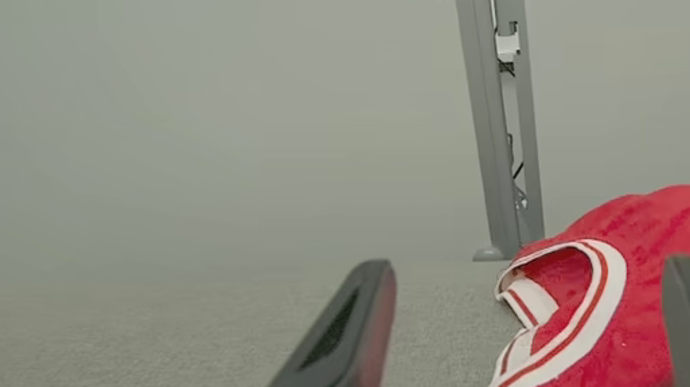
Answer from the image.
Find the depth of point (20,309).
The depth is 58.8 centimeters.
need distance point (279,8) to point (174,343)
roughly 41.2 centimeters
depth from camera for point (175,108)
Looks like 83.4 centimeters.
